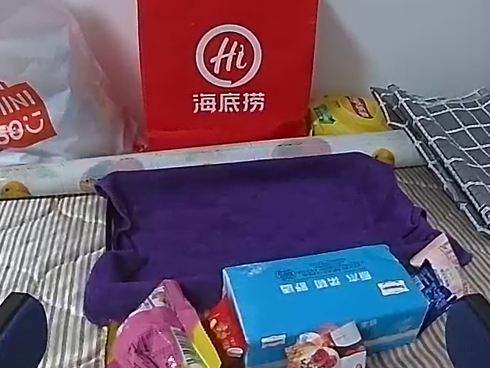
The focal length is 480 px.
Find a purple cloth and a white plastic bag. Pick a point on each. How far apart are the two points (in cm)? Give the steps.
Purple cloth: at (179, 225), depth ≈ 53.2 cm
White plastic bag: at (11, 84), depth ≈ 51.7 cm
Difference in the image plane ≈ 26.1 cm
Depth difference = 53.2 - 51.7 = 1.5 cm
Total distance = sqrt(difference in the image plane^2 + depth difference^2) = sqrt(26.1^2 + 1.5^2) = 26.1 cm
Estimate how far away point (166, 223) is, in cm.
53.4
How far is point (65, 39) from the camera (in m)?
0.531
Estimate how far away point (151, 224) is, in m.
0.529
